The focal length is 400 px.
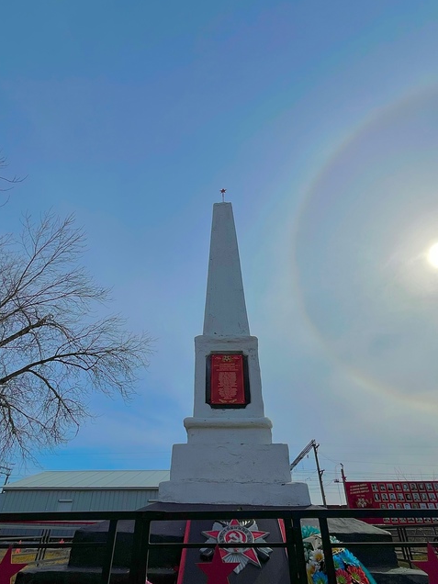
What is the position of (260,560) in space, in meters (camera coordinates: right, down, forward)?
(0.43, 2.79, 3.98)

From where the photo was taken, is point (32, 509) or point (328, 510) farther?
point (32, 509)

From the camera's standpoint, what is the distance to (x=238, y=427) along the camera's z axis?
655 cm

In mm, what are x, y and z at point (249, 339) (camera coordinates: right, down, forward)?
(584, 961, 7658)

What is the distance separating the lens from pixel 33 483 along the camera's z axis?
85.5 feet

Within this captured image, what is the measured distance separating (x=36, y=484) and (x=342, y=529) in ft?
88.5

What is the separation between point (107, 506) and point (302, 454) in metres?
15.5

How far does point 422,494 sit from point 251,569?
18161 millimetres

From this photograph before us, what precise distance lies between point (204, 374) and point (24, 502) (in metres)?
23.8

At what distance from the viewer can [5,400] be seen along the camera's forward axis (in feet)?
26.4

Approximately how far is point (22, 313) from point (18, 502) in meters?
22.8

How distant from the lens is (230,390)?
7.07 m

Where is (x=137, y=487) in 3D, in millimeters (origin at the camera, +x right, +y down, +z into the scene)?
(-5161, 12451, 24478)

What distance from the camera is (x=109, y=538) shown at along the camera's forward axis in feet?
8.44

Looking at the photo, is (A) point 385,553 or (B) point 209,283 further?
(B) point 209,283

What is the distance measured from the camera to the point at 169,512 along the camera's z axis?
8.19 feet

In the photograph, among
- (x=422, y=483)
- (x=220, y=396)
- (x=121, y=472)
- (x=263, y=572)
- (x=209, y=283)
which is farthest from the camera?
(x=121, y=472)

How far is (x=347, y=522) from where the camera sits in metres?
5.07

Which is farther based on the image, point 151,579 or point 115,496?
point 115,496

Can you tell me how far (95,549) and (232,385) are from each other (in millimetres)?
3478

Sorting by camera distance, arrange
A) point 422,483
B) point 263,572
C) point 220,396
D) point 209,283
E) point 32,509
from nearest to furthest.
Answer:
point 263,572
point 220,396
point 209,283
point 422,483
point 32,509

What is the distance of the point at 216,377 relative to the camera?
7.24m

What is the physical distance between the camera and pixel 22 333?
7977 millimetres
